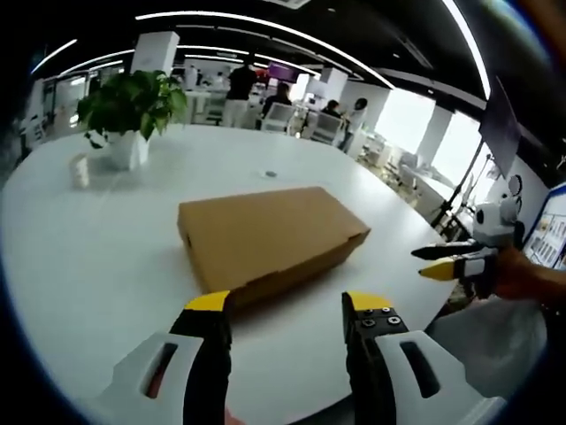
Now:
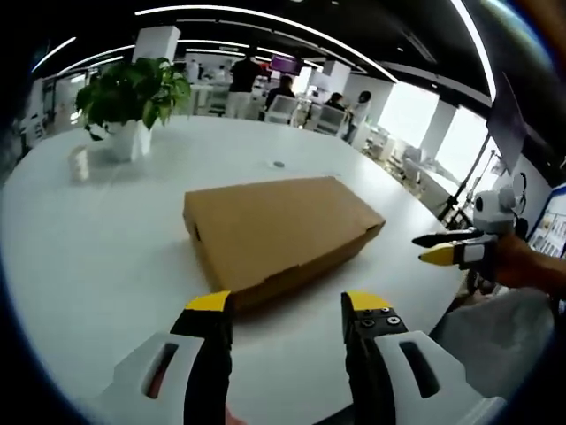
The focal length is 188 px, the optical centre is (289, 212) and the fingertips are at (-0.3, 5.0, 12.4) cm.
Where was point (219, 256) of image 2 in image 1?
[209, 261]
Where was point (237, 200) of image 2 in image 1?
[227, 210]
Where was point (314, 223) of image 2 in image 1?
[299, 232]
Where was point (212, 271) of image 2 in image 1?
[202, 276]
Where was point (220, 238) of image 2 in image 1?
[210, 245]
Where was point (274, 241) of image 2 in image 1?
[260, 248]
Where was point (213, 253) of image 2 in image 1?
[203, 259]
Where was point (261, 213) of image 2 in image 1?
[249, 223]
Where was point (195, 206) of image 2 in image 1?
[188, 216]
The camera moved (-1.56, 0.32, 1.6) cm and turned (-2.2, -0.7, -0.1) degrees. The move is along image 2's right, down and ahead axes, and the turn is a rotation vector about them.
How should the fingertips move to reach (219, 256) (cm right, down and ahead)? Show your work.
Same point in image 1: (209, 261)
Lens distortion: small
With the camera's turn undone = (209, 261) rotated by (2.2, 0.7, 0.1) degrees = (212, 253)
Disparity in x = 212 - 219 = -7 px, too small to triangulate
Estimated depth: about 17.0 cm
Right of the camera: about -6.7 cm
Down from the camera: about 4.3 cm
From the fingertips = (right, down, depth) - fingertips = (-6.7, 4.3, 17.0) - (-0.3, 5.0, 12.4) = (-6.4, -0.7, 4.6) cm
Would the fingertips close on that exact spot? no
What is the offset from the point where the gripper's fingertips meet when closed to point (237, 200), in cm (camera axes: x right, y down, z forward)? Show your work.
Same point in image 1: (227, 210)
Lens distortion: small
With the camera's turn undone = (227, 210) rotated by (2.2, 0.7, 0.1) degrees = (229, 203)
Disparity in x = 229 - 237 = -8 px, too small to triangulate
Estimated depth: about 24.3 cm
Right of the camera: about -6.9 cm
Down from the camera: about -1.5 cm
From the fingertips = (right, down, depth) - fingertips = (-6.9, -1.5, 24.3) - (-0.3, 5.0, 12.4) = (-6.6, -6.5, 11.9) cm
Would the fingertips close on that exact spot? no
